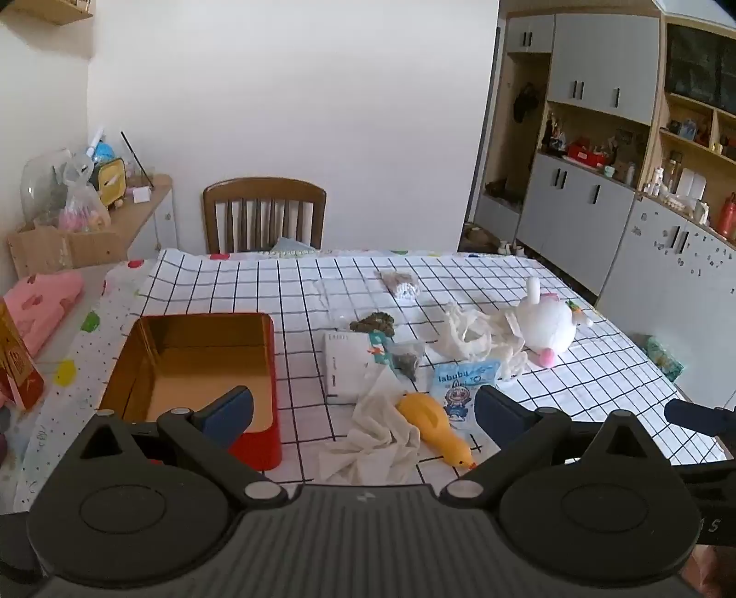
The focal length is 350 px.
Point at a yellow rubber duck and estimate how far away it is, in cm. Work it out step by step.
Position in the image: (422, 412)
Edge pixels: (426, 442), (449, 423)
Span in the image = √((449 − 426)² + (442 − 423)²) = 30 px
Real span ≈ 3.1 cm
Distance = focal length × real span / span in the image = 350 × 3.1 / 30 = 36.2 cm
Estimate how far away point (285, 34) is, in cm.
89.9
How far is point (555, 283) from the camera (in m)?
0.731
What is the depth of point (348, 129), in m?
1.181
